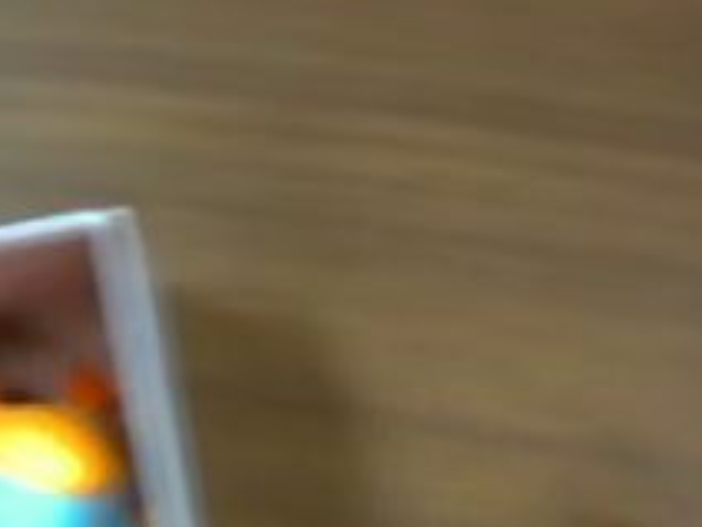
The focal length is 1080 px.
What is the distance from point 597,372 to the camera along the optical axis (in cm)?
35.4

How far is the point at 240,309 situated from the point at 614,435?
0.123m

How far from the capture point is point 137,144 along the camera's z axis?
1.177 feet

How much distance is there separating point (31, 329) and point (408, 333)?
122mm

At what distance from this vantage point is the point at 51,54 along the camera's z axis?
1.192 feet

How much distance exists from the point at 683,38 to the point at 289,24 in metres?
0.127

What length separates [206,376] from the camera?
1.130 feet

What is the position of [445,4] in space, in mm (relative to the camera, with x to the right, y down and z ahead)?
(29, -85, 376)

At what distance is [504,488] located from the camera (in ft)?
1.130

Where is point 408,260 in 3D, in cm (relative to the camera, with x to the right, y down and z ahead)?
(1.7, -0.1, 35.7)

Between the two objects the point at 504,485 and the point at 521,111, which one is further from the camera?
the point at 521,111

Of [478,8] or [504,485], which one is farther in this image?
[478,8]

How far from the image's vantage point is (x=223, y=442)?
34.1 cm

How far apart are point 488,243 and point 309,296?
59 millimetres

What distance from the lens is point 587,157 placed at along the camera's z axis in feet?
1.208

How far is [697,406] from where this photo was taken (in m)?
0.354

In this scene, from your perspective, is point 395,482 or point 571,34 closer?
point 395,482

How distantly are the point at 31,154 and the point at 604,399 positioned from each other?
202 mm

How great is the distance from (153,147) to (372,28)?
0.083 m

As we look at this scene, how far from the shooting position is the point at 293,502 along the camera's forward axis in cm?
33.8

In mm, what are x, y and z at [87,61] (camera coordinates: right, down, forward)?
(-90, -69, 363)
